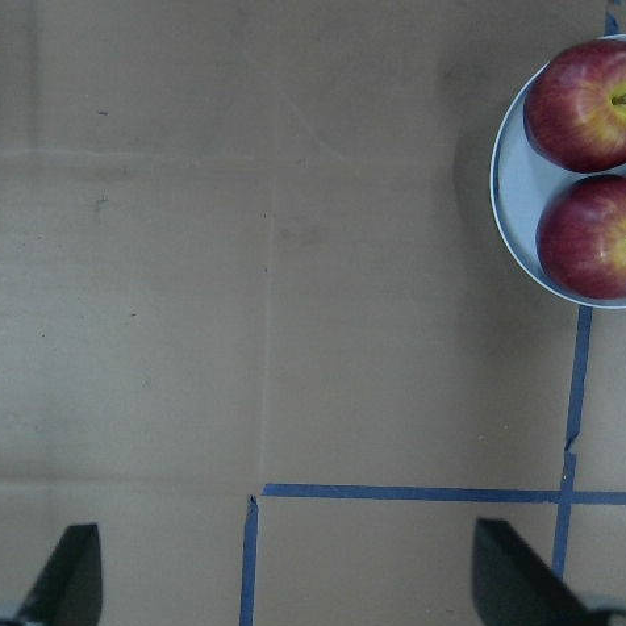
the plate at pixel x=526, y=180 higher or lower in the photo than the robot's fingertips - Higher
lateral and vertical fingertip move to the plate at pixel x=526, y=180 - Right: 18.8 cm; up: 12.7 cm
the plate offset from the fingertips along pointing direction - 27.6 cm
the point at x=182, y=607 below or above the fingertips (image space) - Below
